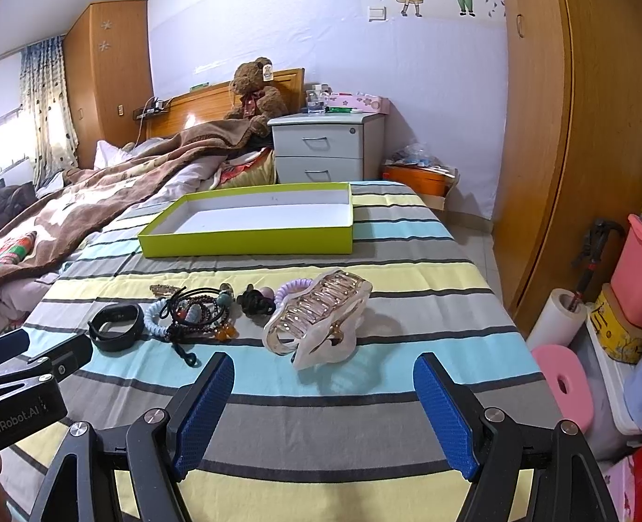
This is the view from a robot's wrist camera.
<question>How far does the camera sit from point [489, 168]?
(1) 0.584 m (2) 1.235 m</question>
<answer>2</answer>
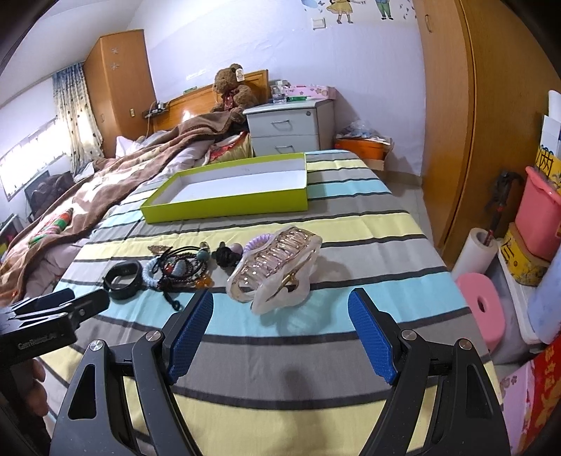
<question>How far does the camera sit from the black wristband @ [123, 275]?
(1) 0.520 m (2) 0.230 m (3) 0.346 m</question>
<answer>2</answer>
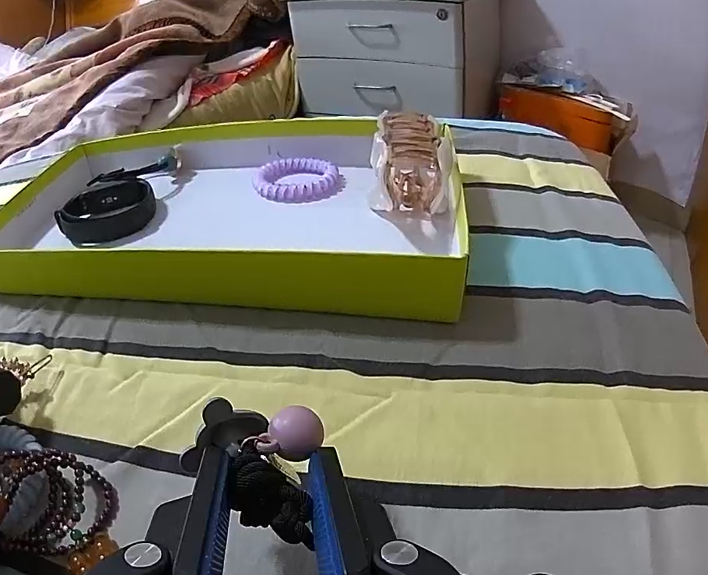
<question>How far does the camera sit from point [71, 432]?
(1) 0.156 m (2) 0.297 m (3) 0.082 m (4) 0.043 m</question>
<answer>1</answer>
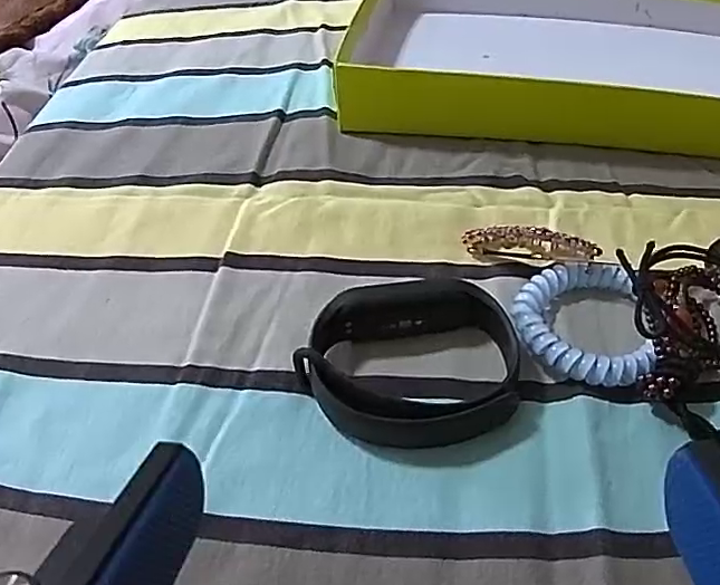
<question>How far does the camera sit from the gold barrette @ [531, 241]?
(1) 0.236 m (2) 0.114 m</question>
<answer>1</answer>
